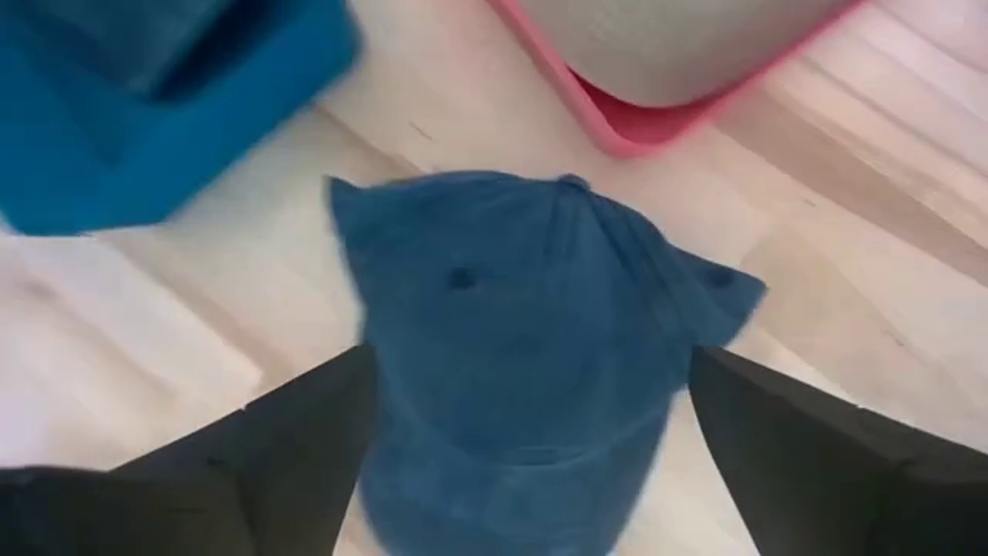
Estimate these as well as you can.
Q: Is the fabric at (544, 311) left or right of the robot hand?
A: Right
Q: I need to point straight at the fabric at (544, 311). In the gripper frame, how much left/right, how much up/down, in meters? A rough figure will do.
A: Right by 0.01 meters, then down by 0.02 meters
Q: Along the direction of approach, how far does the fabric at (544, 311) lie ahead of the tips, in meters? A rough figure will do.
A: 0.08 meters
